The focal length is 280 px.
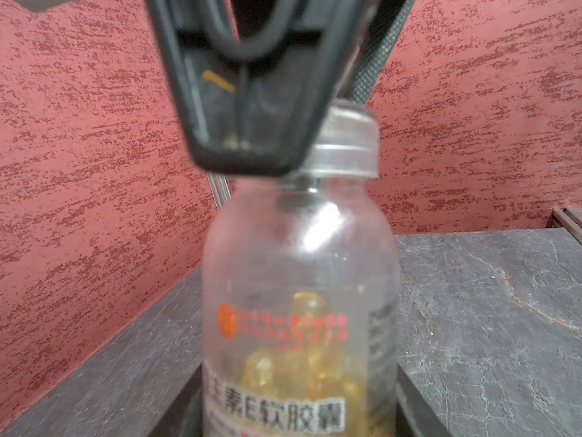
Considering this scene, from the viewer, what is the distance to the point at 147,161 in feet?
1.98

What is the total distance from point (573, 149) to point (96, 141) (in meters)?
0.84

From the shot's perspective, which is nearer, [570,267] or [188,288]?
[570,267]

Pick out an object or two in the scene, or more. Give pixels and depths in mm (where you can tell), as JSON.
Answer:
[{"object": "cap", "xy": [345, 143]}, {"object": "worktop", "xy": [528, 347], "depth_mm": 292}, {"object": "clear bottle", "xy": [298, 260]}]

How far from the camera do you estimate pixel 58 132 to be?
45.8 cm

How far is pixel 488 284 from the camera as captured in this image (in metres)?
0.39

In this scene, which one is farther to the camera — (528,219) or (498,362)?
(528,219)

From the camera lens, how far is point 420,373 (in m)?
0.30

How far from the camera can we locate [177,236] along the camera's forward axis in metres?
0.67

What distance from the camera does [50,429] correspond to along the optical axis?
0.36 m

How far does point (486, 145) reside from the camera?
1.681ft

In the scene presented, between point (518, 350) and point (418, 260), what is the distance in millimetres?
196

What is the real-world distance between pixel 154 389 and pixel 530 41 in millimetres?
734

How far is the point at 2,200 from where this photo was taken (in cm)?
39.7

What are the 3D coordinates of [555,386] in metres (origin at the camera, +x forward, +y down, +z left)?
(0.252, 0.140, -0.237)

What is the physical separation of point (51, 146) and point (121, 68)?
21.0cm

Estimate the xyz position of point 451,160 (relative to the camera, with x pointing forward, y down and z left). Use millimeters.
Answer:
(545, -107, -318)

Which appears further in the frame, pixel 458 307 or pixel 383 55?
pixel 458 307
